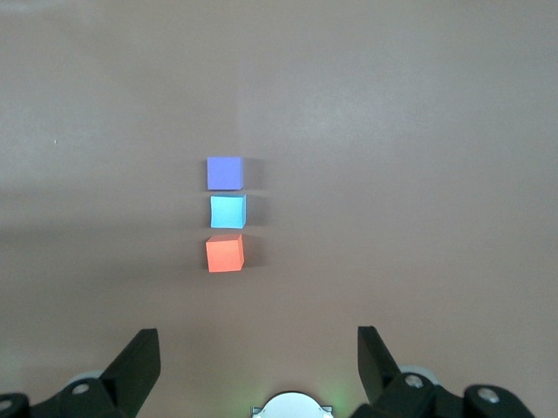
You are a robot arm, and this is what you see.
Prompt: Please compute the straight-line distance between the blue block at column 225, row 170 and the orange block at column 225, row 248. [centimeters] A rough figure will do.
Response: 15 cm

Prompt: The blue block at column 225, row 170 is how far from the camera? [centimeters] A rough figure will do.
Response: 62 cm

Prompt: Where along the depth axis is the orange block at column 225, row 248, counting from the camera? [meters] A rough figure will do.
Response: 0.65 m

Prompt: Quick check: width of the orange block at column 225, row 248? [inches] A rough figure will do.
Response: 3 in

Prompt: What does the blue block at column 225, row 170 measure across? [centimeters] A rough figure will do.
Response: 6 cm

